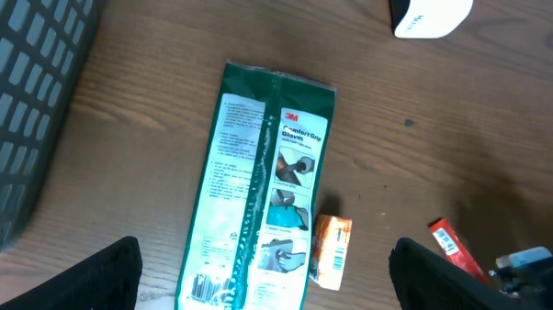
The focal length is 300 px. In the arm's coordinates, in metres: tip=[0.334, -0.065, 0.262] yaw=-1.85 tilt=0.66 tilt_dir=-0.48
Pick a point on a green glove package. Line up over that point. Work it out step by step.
Green glove package: at (244, 271)
Spot straight below the gripper: (229, 220)
Gap right in the picture ≈ 0.018 m
Gap up in the picture ≈ -0.052 m
Picture right, in the arm's axes = (cos(yaw), sin(yaw)) = (cos(-1.85), sin(-1.85)) = (-0.276, -0.961)
Picture up, in the arm's axes = (-sin(yaw), cos(yaw)) = (0.961, -0.276)
Move = gap right × picture right + gap up × picture up = 0.018 × (-0.276, -0.961) + (-0.052) × (0.961, -0.276) = (-0.055, -0.003) m
New position = tip + move = (0.334, -0.065) + (-0.055, -0.003) = (0.279, -0.068) m
Distance to move = √((-0.055)² + (-0.003)²) = 0.055 m
Lined up already (within 0.02 m)? 0.055 ≥ 0.02, so no
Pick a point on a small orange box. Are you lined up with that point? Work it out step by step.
Small orange box: at (332, 226)
Spot straight below the gripper: (229, 220)
Gap right in the picture ≈ 0.110 m
Gap up in the picture ≈ -0.007 m
Picture right, in the arm's axes = (cos(yaw), sin(yaw)) = (cos(-1.85), sin(-1.85)) = (-0.276, -0.961)
Picture up, in the arm's axes = (-sin(yaw), cos(yaw)) = (0.961, -0.276)
Move = gap right × picture right + gap up × picture up = 0.110 × (-0.276, -0.961) + (-0.007) × (0.961, -0.276) = (-0.037, -0.104) m
New position = tip + move = (0.334, -0.065) + (-0.037, -0.104) = (0.297, -0.169) m
Distance to move = √((-0.037)² + (-0.104)²) = 0.110 m
Lined up (within 0.02 m)? 0.110 ≥ 0.02, so no
